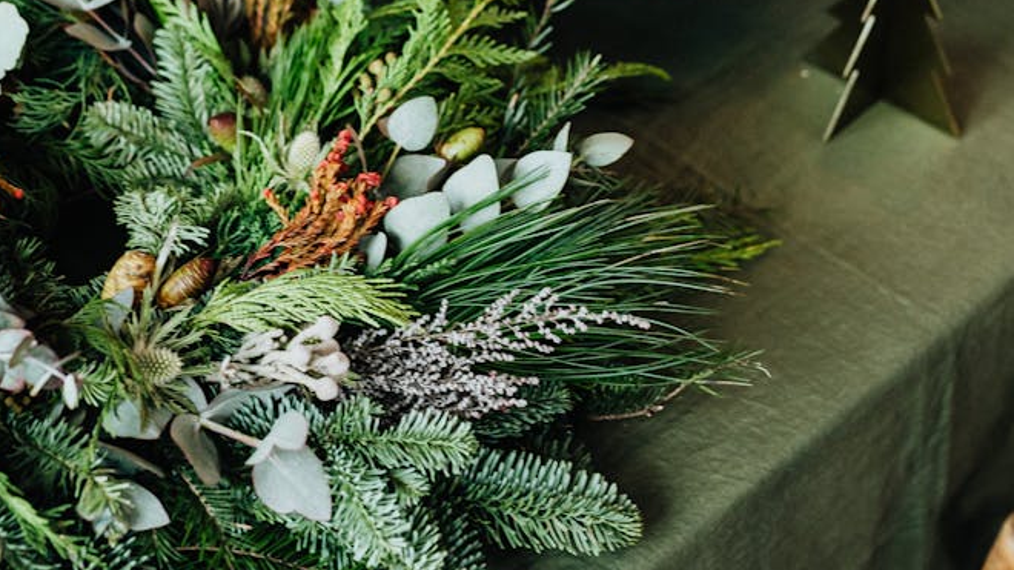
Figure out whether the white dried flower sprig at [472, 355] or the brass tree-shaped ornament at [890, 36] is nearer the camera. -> The white dried flower sprig
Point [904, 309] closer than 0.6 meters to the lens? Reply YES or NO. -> NO
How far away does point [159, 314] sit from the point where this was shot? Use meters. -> 1.274 meters
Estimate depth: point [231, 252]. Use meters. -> 1.307 meters
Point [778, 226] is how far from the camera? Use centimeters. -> 142.5 centimeters
